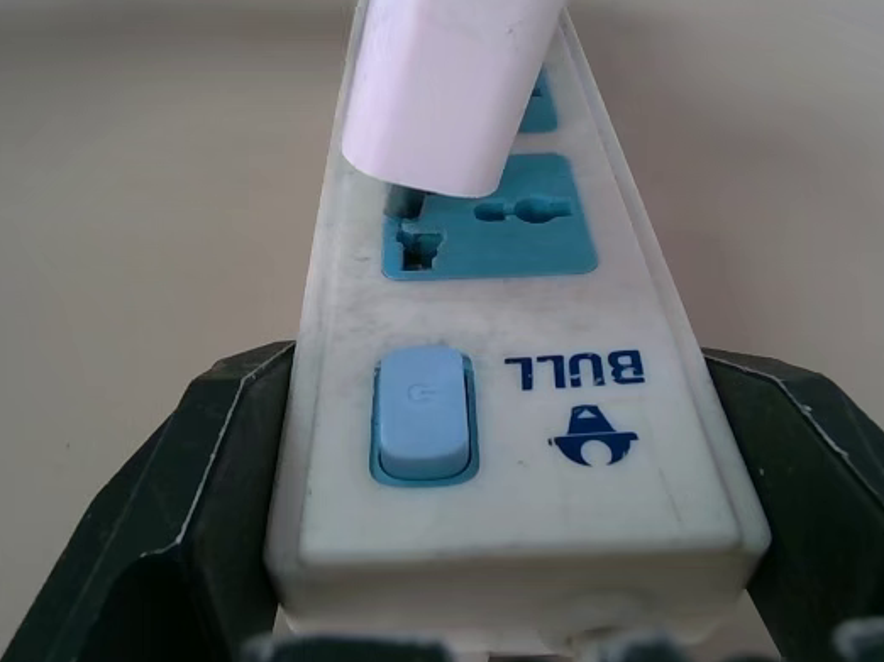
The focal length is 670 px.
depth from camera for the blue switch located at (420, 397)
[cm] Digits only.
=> 7.9
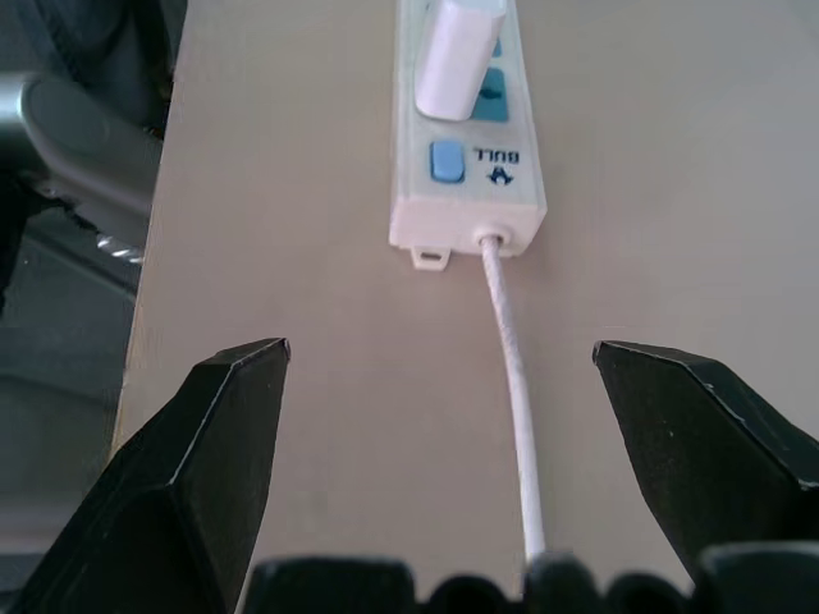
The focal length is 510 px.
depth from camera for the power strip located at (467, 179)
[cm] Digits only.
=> 19.6
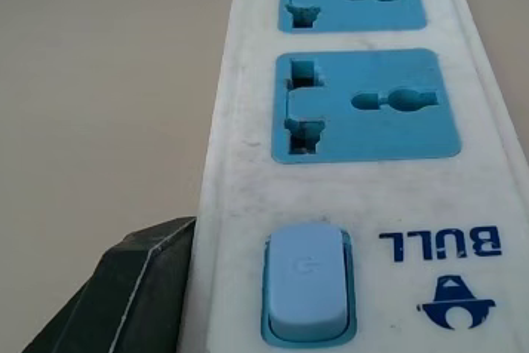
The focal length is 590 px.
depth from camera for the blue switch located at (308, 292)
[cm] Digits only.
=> 7.6
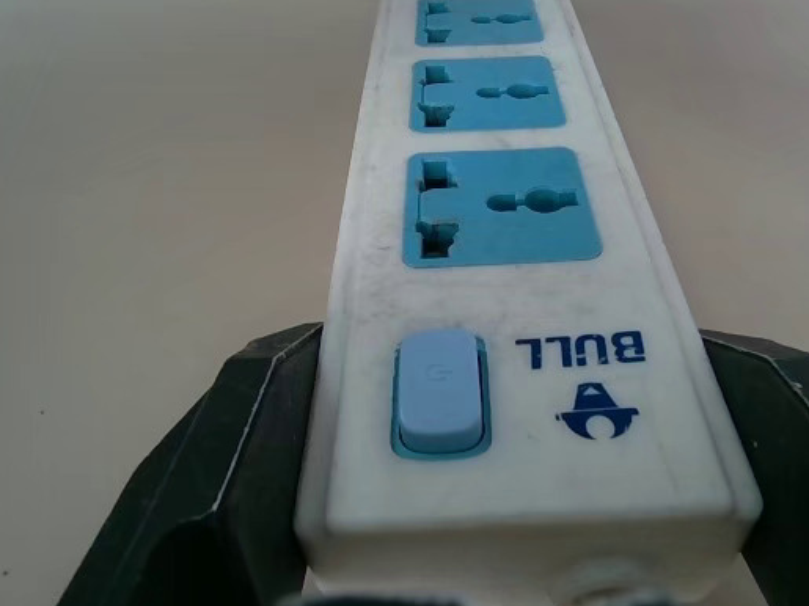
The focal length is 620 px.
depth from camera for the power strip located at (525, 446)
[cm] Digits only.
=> 7.5
